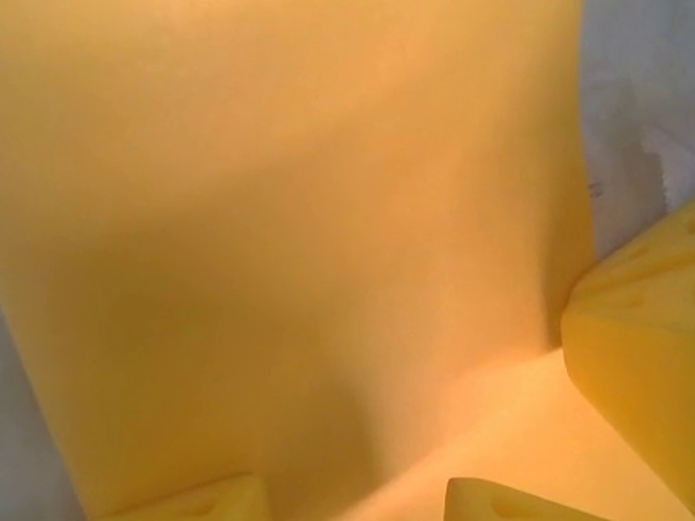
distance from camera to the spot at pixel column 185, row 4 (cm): 7.3
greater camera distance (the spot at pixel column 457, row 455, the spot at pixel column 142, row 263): spot at pixel column 457, row 455
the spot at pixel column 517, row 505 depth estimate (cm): 7.9
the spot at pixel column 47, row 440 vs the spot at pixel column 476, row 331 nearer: spot at pixel column 47, row 440
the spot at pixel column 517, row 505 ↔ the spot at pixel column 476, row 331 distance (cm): 3.2
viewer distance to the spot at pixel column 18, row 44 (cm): 6.6
